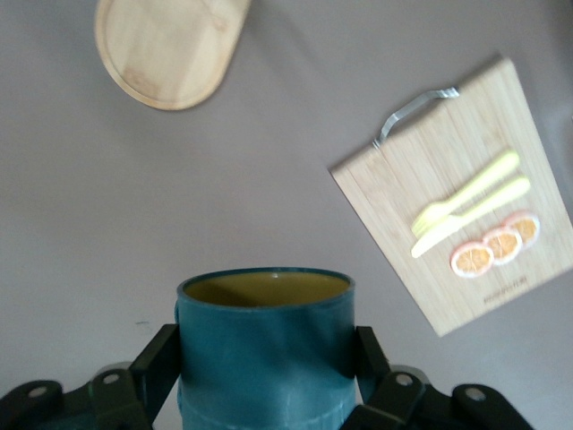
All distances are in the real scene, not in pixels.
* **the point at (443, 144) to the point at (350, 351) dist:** 35.6 centimeters
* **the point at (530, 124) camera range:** 41.8 centimeters
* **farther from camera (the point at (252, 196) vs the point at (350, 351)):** the point at (252, 196)
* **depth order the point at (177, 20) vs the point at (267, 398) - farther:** the point at (177, 20)
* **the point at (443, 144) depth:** 42.2 centimeters
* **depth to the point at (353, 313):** 14.2 centimeters
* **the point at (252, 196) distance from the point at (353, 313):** 32.4 centimeters
